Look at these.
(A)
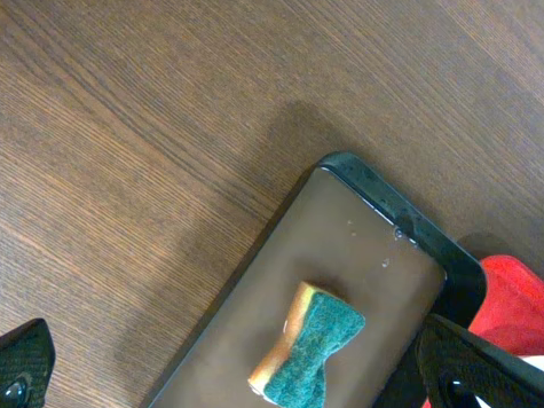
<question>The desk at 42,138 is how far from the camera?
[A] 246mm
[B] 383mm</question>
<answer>A</answer>
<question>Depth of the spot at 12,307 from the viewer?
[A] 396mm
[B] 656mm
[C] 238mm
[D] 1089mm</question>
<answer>C</answer>
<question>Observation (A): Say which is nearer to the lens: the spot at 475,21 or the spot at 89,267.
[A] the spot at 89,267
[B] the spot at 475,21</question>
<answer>A</answer>
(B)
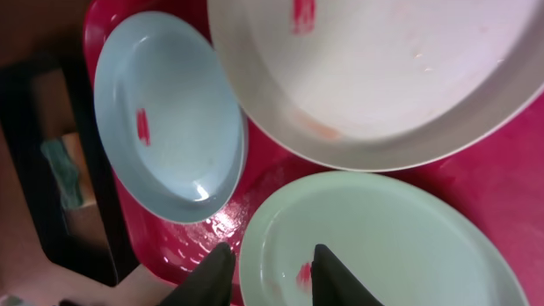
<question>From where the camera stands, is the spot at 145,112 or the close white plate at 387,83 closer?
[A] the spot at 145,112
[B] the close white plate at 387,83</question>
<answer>B</answer>
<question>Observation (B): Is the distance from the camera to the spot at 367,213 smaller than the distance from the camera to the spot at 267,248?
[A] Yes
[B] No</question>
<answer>A</answer>
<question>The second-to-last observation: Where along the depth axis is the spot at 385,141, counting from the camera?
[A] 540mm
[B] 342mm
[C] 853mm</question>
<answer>B</answer>
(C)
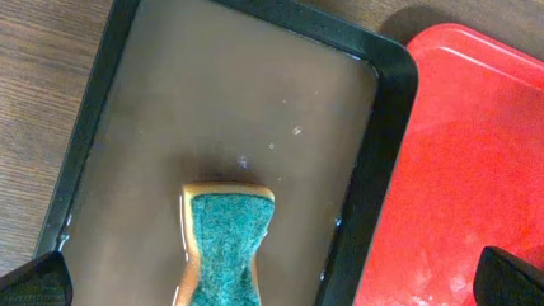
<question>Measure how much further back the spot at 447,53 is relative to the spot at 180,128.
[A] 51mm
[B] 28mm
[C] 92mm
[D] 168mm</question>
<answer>A</answer>
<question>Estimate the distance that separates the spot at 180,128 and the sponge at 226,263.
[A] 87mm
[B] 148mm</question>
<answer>A</answer>
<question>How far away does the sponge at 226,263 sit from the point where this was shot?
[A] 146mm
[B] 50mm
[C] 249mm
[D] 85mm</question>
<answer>C</answer>
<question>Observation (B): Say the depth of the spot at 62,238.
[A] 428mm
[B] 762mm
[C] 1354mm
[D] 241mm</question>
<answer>A</answer>
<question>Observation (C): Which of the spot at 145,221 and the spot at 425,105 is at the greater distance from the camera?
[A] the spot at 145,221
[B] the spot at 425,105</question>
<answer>B</answer>
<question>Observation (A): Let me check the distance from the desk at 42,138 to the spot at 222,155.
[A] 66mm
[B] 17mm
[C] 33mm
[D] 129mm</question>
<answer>D</answer>
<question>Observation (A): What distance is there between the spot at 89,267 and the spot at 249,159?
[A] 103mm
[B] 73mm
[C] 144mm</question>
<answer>C</answer>
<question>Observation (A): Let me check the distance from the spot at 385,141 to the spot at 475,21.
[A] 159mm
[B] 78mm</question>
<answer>A</answer>
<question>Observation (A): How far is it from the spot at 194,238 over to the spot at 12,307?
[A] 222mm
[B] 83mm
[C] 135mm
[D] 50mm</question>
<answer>C</answer>
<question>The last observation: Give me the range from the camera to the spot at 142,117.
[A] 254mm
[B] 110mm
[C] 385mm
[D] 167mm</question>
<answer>A</answer>
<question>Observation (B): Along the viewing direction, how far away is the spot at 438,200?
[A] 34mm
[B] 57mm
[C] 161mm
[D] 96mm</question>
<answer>C</answer>
